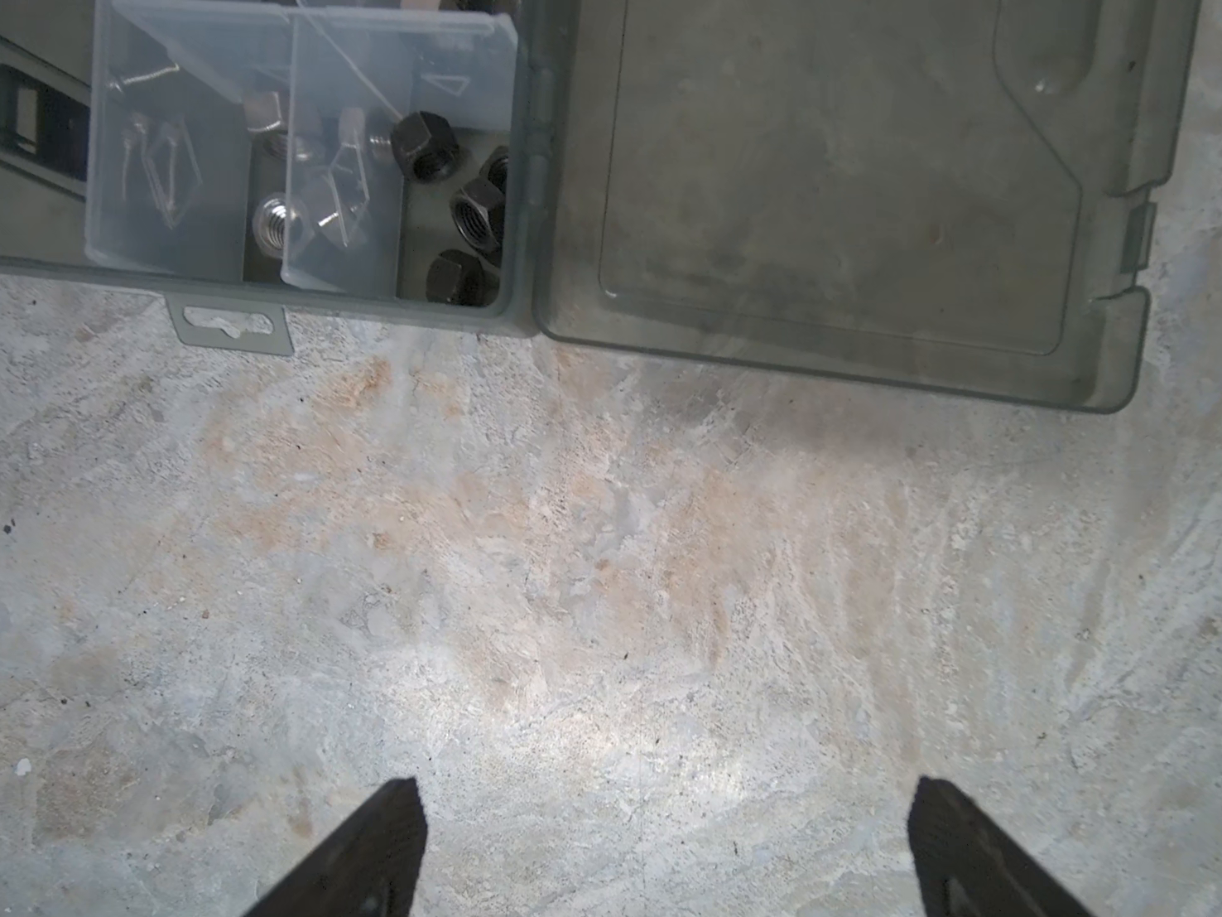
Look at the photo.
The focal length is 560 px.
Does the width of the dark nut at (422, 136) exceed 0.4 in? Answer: yes
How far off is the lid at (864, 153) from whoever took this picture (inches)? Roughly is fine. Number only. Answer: 8
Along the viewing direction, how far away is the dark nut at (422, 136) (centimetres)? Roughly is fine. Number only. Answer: 20
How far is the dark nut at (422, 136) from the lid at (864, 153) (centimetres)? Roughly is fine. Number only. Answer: 16
